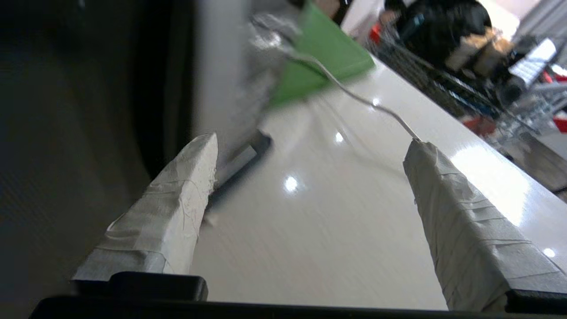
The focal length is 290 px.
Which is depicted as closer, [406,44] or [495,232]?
[495,232]

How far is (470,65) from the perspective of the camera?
1.039 metres

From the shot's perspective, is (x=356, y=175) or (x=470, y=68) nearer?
(x=356, y=175)

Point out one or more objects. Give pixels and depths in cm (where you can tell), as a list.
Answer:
- white cable (355, 96)
- cluttered wire rack (442, 88)
- green board (325, 60): 54.9 cm

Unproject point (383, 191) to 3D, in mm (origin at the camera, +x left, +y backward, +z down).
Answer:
(-152, -431, 47)

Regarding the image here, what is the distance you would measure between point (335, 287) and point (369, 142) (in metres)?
0.257

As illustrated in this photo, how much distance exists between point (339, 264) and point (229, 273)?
0.131 m

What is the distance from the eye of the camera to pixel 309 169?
0.407m

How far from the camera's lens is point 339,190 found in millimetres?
403

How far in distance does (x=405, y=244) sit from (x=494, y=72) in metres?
0.951

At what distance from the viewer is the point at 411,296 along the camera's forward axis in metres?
0.344

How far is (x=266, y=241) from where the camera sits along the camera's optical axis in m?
0.322

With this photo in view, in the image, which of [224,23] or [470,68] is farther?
[470,68]

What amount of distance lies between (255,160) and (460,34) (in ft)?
3.316

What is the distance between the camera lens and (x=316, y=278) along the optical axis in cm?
31.5

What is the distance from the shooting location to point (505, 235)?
0.256ft

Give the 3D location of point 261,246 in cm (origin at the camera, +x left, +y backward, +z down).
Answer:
(2.5, -31.6, 9.5)

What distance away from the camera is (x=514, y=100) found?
91.9cm
